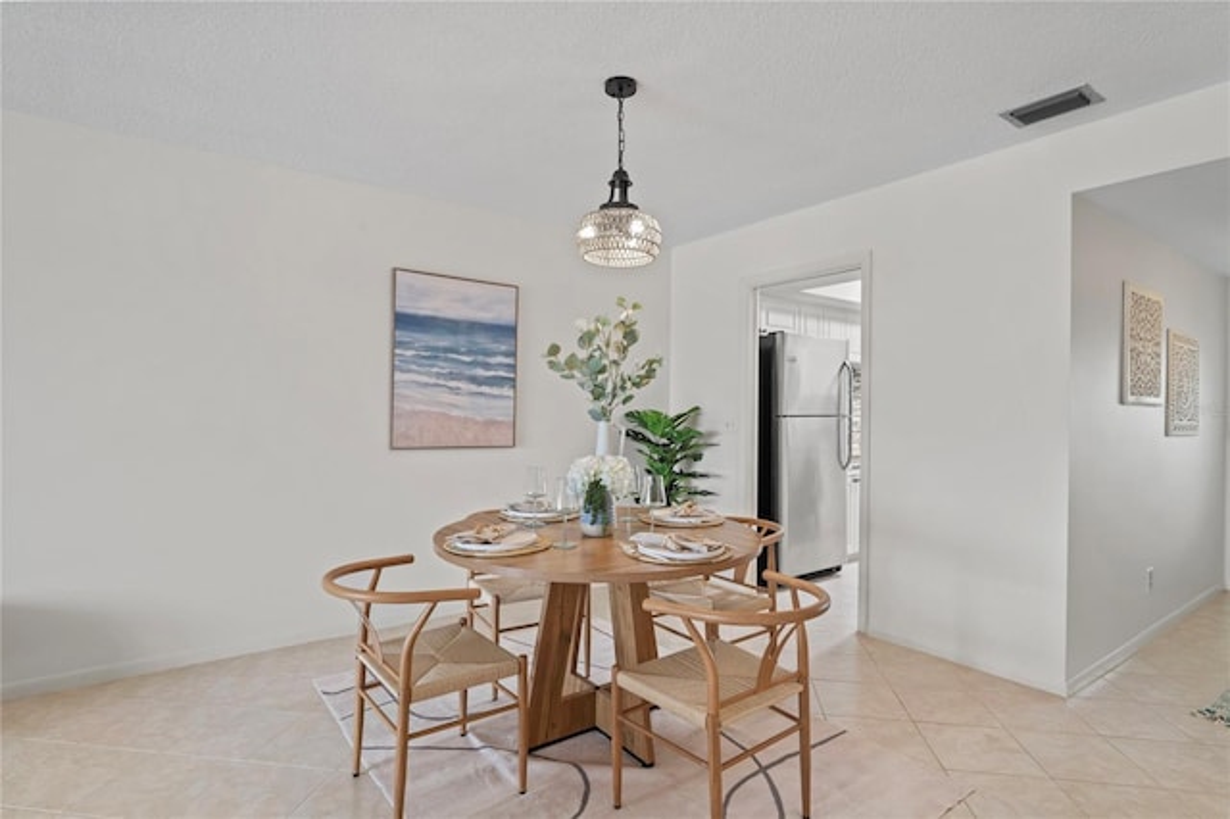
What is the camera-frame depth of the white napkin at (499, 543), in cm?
214.7
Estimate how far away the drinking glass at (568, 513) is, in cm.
241.6
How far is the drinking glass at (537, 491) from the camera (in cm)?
243.3
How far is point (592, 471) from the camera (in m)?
2.33
